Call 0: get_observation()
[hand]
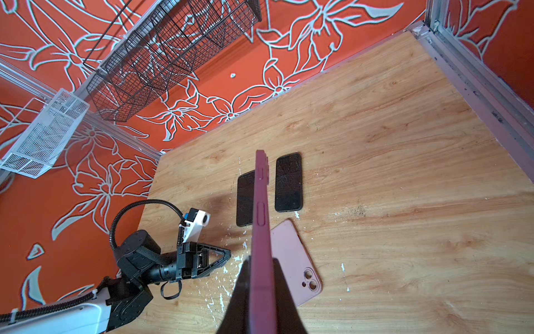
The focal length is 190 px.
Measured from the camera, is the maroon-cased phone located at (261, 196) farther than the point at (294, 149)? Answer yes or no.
No.
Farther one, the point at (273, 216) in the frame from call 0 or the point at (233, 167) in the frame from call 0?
The point at (233, 167) in the frame from call 0, it's more distant.
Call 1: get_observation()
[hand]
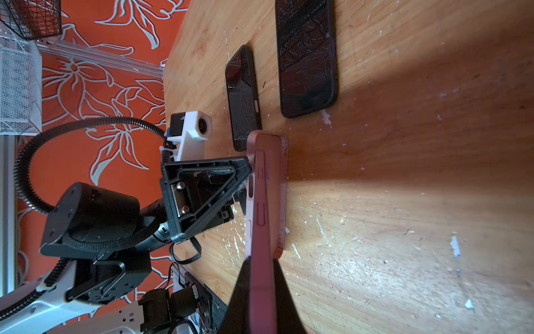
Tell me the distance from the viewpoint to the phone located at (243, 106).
300 millimeters, roughly.
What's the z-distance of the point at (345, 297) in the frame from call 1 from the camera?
Around 185 millimeters.
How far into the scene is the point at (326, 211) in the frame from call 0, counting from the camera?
Close to 417 millimeters.
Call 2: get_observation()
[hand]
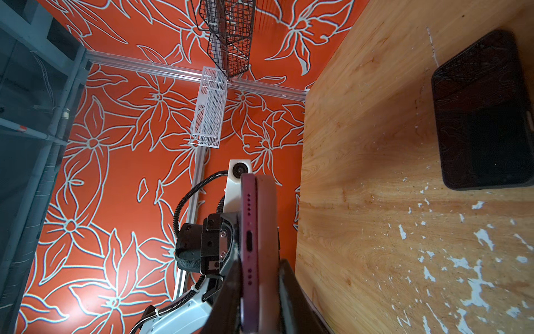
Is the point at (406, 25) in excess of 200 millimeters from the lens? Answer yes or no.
Yes.
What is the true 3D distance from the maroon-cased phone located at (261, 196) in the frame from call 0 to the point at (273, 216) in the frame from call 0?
Just about 395 millimeters.
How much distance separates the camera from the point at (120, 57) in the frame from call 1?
734 millimeters.
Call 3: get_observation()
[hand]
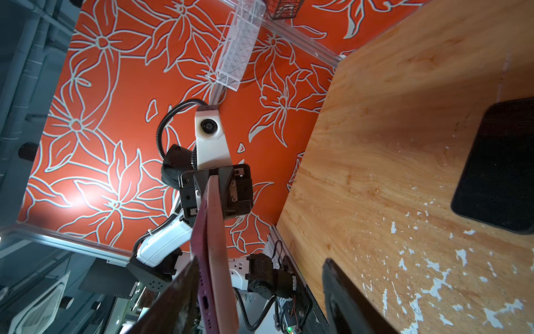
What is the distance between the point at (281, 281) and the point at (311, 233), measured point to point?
They're about 149 millimeters apart.
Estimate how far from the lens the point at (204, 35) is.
The depth is 726 millimeters.
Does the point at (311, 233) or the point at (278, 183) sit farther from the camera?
The point at (278, 183) is deeper.
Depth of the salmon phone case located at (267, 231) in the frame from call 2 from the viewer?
The depth is 85 millimeters.
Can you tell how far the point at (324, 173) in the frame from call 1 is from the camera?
200 millimeters or so.
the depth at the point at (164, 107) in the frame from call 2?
It's roughly 805 millimeters from the lens.
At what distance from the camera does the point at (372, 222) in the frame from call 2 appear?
The point at (372, 222) in the frame from call 2 sits about 342 millimeters away.
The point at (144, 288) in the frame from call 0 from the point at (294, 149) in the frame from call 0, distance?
Roughly 470 millimeters.
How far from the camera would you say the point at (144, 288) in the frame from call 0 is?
About 397 millimeters from the camera.
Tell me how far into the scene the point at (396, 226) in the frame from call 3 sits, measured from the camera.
Around 329 millimeters.
